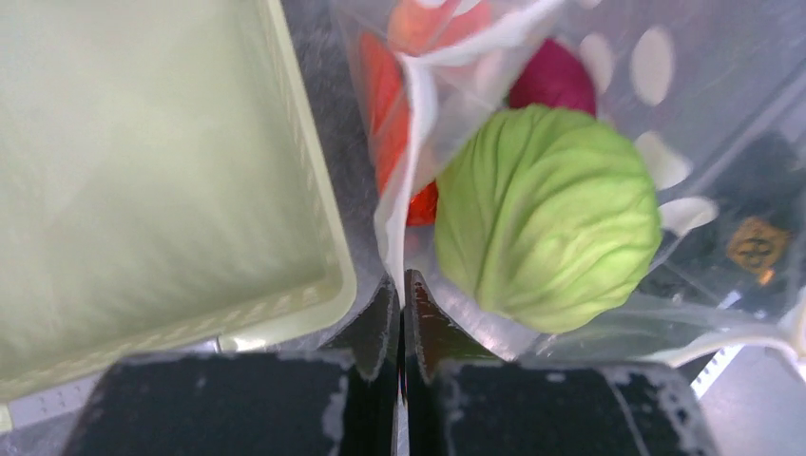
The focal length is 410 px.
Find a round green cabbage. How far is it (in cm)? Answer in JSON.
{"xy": [546, 233], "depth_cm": 14.8}
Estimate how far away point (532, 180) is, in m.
0.15
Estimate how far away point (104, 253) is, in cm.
24.2
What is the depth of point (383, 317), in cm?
9.7
